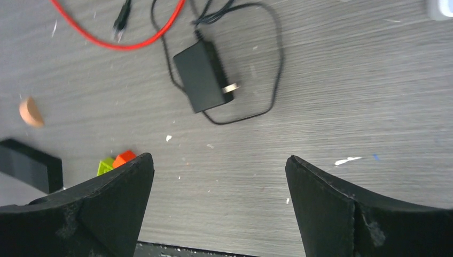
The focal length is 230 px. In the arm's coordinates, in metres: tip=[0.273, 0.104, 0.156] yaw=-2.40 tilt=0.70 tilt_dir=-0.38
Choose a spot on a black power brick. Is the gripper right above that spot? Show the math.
Black power brick: pixel (208, 88)
Where the gripper would land: (261, 118)
Error right in the image ≈ -0.054 m
Error up in the image ≈ 0.037 m
Image right, in the arm's axes = (cos(yaw), sin(yaw)) = (cos(-2.40), sin(-2.40)) = (-0.737, -0.675)
Image up, in the arm's axes = (-sin(yaw), cos(yaw)) = (0.675, -0.737)
Move = error right · image right + error up · image up = -0.054 · (-0.737, -0.675) + 0.037 · (0.675, -0.737) = (0.065, 0.009) m
Target = tip + move = (0.273, 0.104) + (0.065, 0.009) = (0.338, 0.113) m
Length of the move = √(0.065² + 0.009²) = 0.066 m
Lined up (within 0.02 m)? 0.066 ≥ 0.02, so no
